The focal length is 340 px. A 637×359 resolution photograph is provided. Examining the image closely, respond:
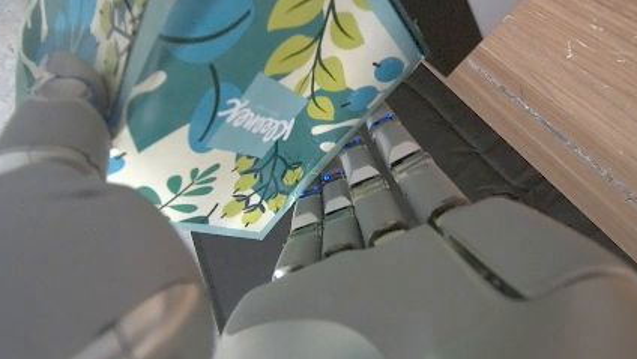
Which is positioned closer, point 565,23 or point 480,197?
point 565,23

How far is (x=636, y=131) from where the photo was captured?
22.5cm

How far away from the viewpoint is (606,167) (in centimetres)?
31.8

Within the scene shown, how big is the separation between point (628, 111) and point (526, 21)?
0.286 feet

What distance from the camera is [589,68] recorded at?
216 millimetres

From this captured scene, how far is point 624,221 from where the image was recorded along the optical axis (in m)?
0.395

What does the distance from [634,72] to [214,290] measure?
1.011 meters

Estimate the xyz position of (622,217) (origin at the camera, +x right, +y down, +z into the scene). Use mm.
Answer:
(359, 41, 386)

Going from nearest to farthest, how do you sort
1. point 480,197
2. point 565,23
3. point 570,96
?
point 565,23, point 570,96, point 480,197

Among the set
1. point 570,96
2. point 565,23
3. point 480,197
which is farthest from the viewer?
point 480,197

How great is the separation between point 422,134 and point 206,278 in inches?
28.87

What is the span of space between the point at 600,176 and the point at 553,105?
10.4cm

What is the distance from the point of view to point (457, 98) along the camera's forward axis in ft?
2.315

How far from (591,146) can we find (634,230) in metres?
0.162

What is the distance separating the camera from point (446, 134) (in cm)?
70.2

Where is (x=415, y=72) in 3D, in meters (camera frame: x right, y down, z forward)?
(0.227, -0.229, 0.775)

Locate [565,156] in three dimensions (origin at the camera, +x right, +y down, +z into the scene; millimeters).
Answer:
(299, -25, 397)

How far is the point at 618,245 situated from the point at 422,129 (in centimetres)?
37.9

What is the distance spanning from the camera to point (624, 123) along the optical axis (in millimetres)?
230

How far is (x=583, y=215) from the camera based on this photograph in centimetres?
54.3

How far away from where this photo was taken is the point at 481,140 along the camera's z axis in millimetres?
661

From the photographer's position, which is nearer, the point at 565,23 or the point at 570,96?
the point at 565,23
